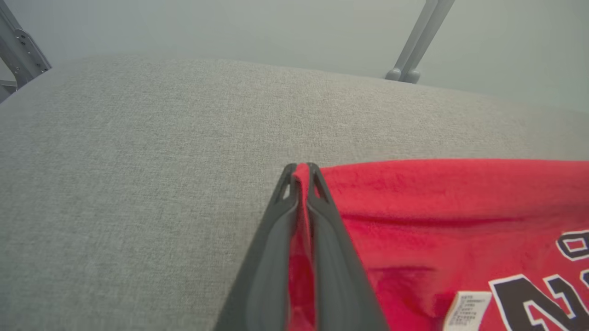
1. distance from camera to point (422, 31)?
54.8 cm.
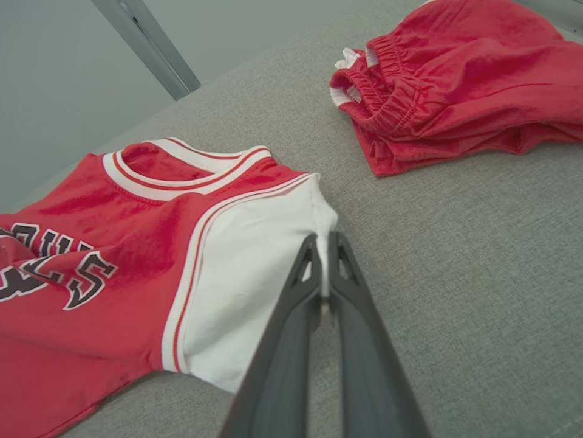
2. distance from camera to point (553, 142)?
18.0 cm.
